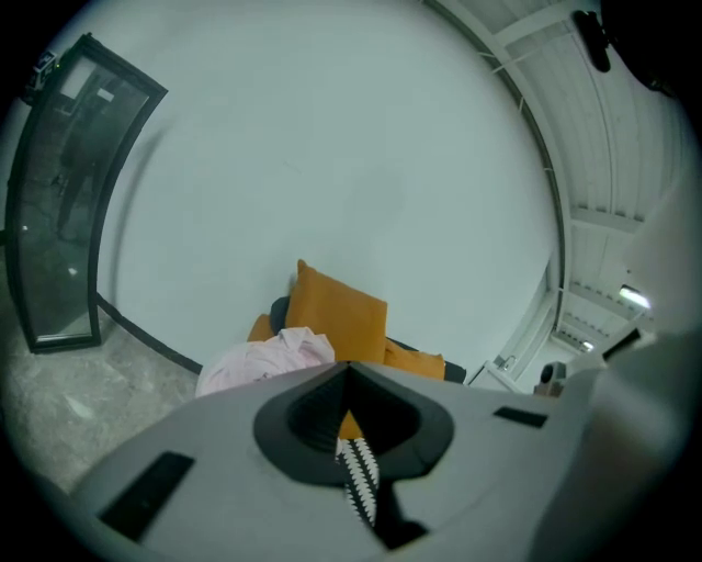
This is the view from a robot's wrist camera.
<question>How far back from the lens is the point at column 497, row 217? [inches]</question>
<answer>About 31.0 in.</answer>
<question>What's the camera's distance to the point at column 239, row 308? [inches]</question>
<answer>About 21.0 in.</answer>
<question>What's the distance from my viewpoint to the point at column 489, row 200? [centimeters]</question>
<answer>About 73.0 cm.</answer>
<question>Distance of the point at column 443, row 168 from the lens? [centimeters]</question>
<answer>About 60.0 cm.</answer>
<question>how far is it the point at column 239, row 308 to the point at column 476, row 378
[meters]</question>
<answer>About 2.093 m.</answer>
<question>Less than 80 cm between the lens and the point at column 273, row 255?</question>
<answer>Yes.</answer>
